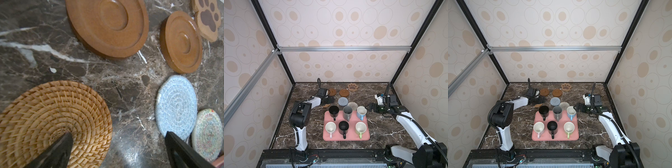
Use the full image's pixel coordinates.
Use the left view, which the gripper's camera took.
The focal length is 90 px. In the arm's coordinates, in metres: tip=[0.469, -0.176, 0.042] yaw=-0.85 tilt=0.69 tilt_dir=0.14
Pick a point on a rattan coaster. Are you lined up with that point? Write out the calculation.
Rattan coaster: at (51, 116)
Where the gripper would land if it went straight down: (110, 130)
Error right in the picture: about -0.061 m
Error up in the picture: about 0.022 m
Picture right, in the arm's axes = (cos(yaw), sin(yaw)) = (cos(-0.85), sin(-0.85)) = (0.660, -0.751)
Picture up, in the arm's axes = (-sin(yaw), cos(yaw)) = (0.751, 0.660)
Move = error right * picture right + error up * picture up = -0.061 * (0.660, -0.751) + 0.022 * (0.751, 0.660) = (-0.024, 0.060) m
New position = tip + move = (0.469, -0.176) + (-0.024, 0.060) = (0.445, -0.116) m
Distance to move = sqrt((-0.024)^2 + 0.060^2) = 0.065 m
Lined up (within 0.02 m)? 0.065 >= 0.02, so no
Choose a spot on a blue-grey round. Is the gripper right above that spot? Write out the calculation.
Blue-grey round: at (176, 106)
Where the gripper would land if it went straight down: (110, 130)
Error right in the picture: about 0.119 m
Error up in the picture: about 0.020 m
Picture right, in the arm's axes = (cos(yaw), sin(yaw)) = (cos(-0.85), sin(-0.85)) = (0.660, -0.751)
Picture up, in the arm's axes = (-sin(yaw), cos(yaw)) = (0.751, 0.660)
Move = error right * picture right + error up * picture up = 0.119 * (0.660, -0.751) + 0.020 * (0.751, 0.660) = (0.094, -0.076) m
New position = tip + move = (0.469, -0.176) + (0.094, -0.076) = (0.563, -0.252) m
Distance to move = sqrt(0.094^2 + (-0.076)^2) = 0.121 m
Lined up (within 0.02 m)? 0.121 >= 0.02, so no
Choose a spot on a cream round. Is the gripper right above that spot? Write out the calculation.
Cream round: at (207, 135)
Where the gripper would land if it went straight down: (110, 130)
Error right in the picture: about 0.213 m
Error up in the picture: about -0.042 m
Picture right, in the arm's axes = (cos(yaw), sin(yaw)) = (cos(-0.85), sin(-0.85)) = (0.660, -0.751)
Picture up, in the arm's axes = (-sin(yaw), cos(yaw)) = (0.751, 0.660)
Move = error right * picture right + error up * picture up = 0.213 * (0.660, -0.751) + (-0.042) * (0.751, 0.660) = (0.109, -0.188) m
New position = tip + move = (0.469, -0.176) + (0.109, -0.188) = (0.578, -0.364) m
Distance to move = sqrt(0.109^2 + (-0.188)^2) = 0.217 m
Lined up (within 0.02 m)? 0.217 >= 0.02, so no
